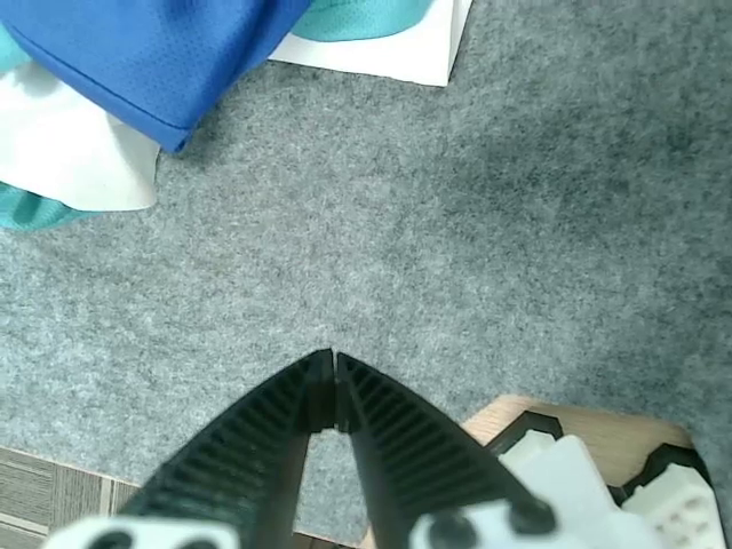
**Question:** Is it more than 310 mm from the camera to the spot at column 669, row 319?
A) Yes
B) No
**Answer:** B)

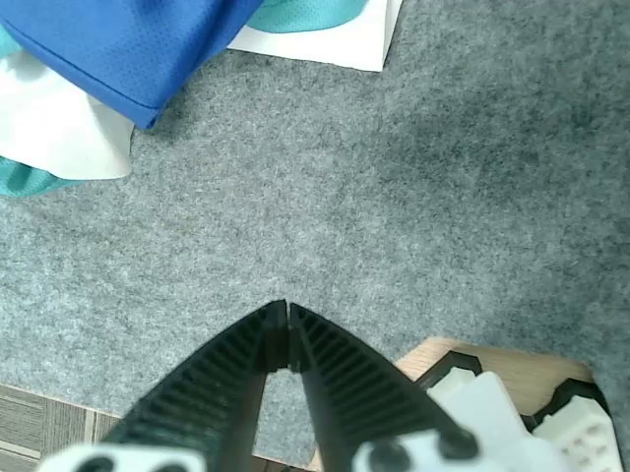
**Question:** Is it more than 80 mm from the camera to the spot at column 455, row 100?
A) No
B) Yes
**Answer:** B)

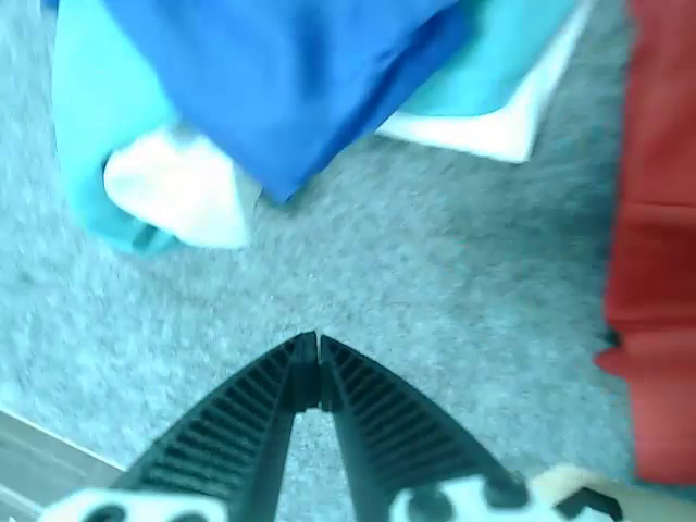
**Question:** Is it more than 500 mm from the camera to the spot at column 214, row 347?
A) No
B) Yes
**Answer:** A)

